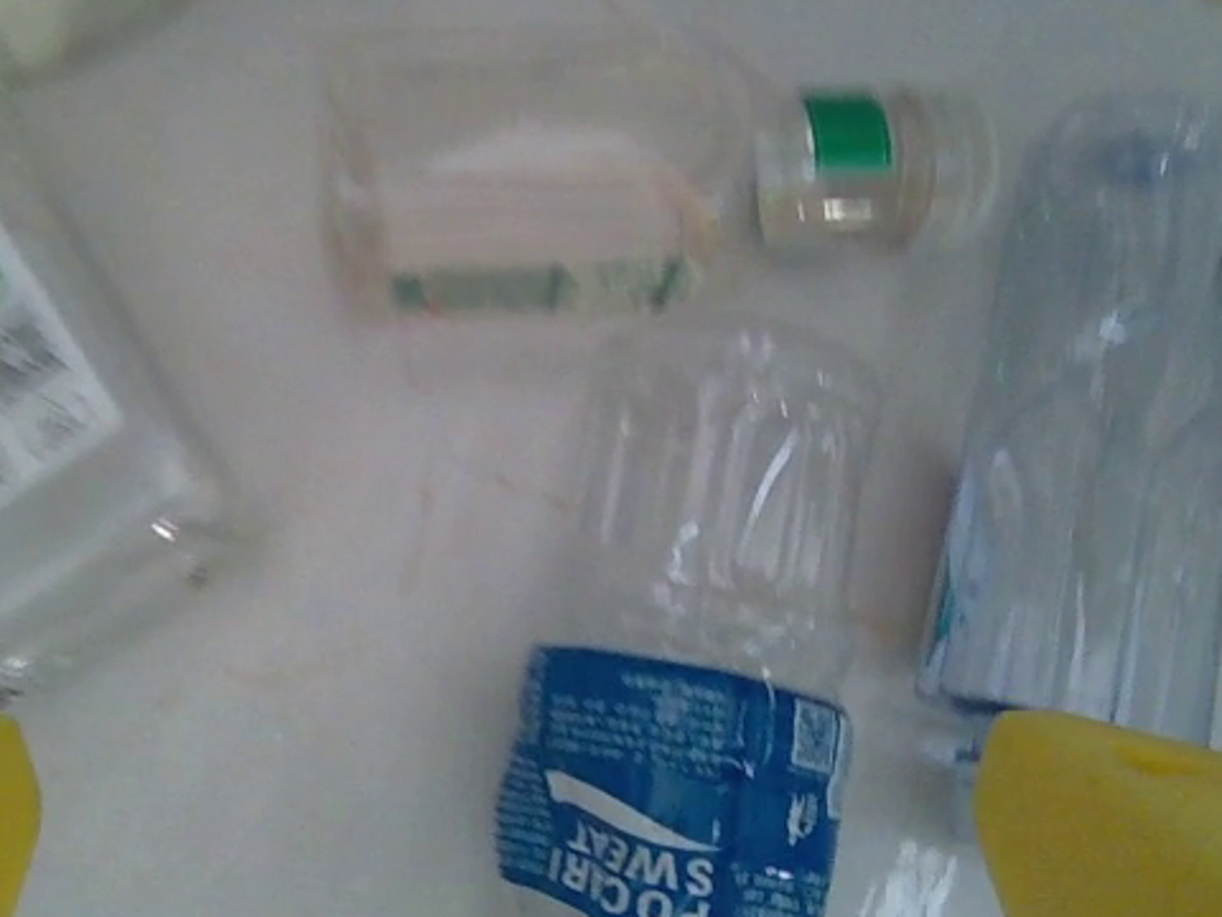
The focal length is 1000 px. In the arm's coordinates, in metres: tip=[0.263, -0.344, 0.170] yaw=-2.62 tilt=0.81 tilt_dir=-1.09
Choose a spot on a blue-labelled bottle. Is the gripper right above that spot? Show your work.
Blue-labelled bottle: at (681, 806)
Spot straight below the gripper: (484, 766)
Offset right in the image ~ 0.034 m
Offset up in the image ~ -0.007 m
Image right, in the arm's axes = (cos(yaw), sin(yaw)) = (cos(-2.62), sin(-2.62)) = (-0.867, -0.498)
Image up, in the arm's axes = (-sin(yaw), cos(yaw)) = (0.498, -0.867)
Move = offset right * image right + offset up * image up = 0.034 * (-0.867, -0.498) + (-0.007) * (0.498, -0.867) = (-0.033, -0.011) m
New position = tip + move = (0.263, -0.344) + (-0.033, -0.011) = (0.230, -0.355) m
Distance to move = sqrt((-0.033)**2 + (-0.011)**2) = 0.035 m
Lined up (within 0.02 m)? 0.035 >= 0.02, so no
